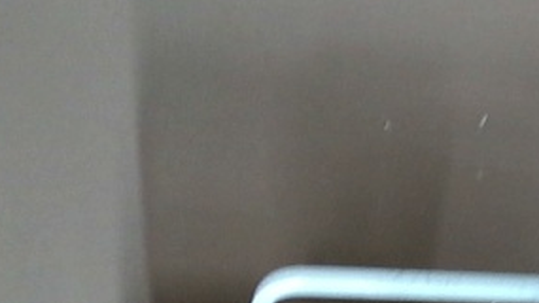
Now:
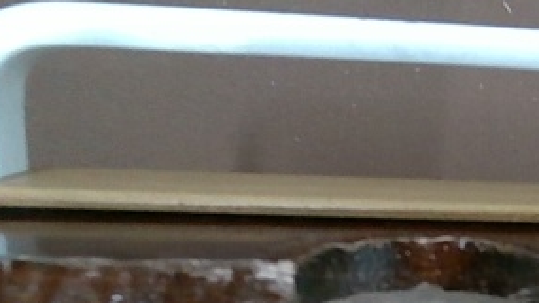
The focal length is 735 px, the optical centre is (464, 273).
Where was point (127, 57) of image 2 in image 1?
[241, 200]
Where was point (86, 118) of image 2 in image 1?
[212, 235]
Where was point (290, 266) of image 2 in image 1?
out of view
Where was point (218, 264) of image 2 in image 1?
out of view
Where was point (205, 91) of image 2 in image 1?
[288, 220]
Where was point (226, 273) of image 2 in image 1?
out of view
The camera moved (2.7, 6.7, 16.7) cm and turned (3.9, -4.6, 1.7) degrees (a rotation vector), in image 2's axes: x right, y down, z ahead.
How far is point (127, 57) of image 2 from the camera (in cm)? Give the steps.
In image 1: (241, 200)
Lens distortion: small
Corrected for the turn = (241, 200) rotated by (-3.9, 4.6, -1.7) degrees = (304, 257)
Disparity in y = 257 - 57 = 200 px
Pixels from centre = 257 - 273 = -16 px
Depth = (focal length * move down - pixels from centre * move ahead) / disparity = (735 * 6.7 - (-16) * 16.7) / 200 = (4924.5 - (-267.2)) / 200 = 5191.7 / 200 = 26.0 cm
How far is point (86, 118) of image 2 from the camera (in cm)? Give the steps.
In image 1: (212, 235)
Lens distortion: small
Corrected for the turn = (212, 235) rotated by (-3.9, 4.6, -1.7) degrees = (276, 292)
Disparity in x = 276 - 86 = 190 px
Pixels from centre = 276 - 464 = -188 px
Depth = (focal length * move right - pixels from centre * move ahead) / disparity = (735 * 2.7 - (-188) * 16.7) / 190 = (1984.5 - (-3139.6)) / 190 = 5124.1 / 190 = 27.0 cm
